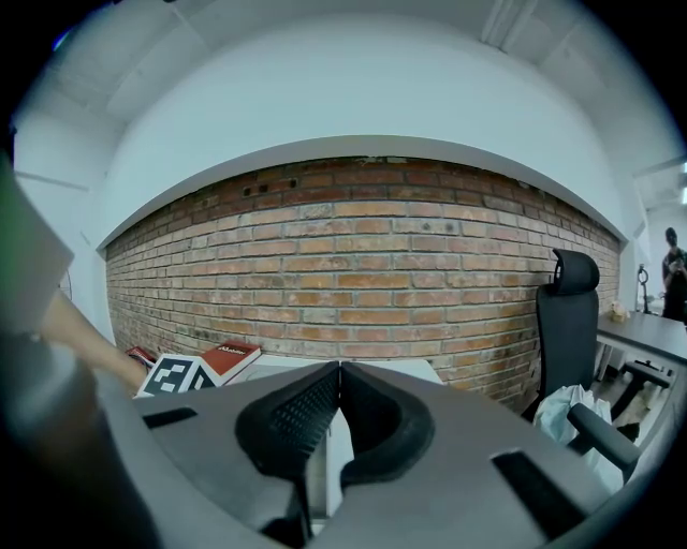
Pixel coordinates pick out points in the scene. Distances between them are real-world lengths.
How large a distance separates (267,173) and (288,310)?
0.506 m

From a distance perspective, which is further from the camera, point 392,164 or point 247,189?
point 247,189

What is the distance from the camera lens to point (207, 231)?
54.1cm

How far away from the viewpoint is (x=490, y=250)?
0.449 meters

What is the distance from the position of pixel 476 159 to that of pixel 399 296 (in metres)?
0.519

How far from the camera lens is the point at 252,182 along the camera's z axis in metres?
0.516

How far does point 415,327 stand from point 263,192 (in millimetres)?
701

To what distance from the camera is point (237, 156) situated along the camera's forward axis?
1.240ft

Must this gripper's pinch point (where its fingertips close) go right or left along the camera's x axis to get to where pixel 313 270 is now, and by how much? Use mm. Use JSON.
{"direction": "left", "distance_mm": 90}

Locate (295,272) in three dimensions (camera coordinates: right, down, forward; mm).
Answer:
(-159, -10, 515)

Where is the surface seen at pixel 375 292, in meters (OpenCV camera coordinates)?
(0.094, 0.050, 0.492)

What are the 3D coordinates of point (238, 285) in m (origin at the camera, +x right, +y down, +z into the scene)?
(-0.387, 0.035, 0.534)

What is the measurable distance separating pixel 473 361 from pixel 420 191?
0.635 metres

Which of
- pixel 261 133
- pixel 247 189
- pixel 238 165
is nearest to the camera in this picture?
pixel 261 133

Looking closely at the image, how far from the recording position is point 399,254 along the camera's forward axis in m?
0.483

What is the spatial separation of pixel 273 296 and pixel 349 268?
0.274 m

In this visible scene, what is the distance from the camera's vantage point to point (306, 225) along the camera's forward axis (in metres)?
0.506

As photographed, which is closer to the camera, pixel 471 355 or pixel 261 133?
pixel 261 133

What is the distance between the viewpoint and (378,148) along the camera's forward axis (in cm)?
40.0

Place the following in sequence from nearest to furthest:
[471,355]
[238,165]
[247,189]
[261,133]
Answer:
[261,133]
[238,165]
[471,355]
[247,189]

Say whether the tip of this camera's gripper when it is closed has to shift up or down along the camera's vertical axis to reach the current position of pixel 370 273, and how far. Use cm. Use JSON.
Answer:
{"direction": "up", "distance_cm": 5.9}

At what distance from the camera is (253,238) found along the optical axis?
0.523 metres

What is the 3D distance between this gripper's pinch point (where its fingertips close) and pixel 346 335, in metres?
0.421

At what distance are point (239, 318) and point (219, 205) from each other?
0.463 meters

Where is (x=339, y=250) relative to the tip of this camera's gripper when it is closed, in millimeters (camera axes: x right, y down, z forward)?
(-8, -133, 392)

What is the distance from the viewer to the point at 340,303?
50.3 centimetres

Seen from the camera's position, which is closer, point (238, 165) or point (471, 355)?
point (238, 165)
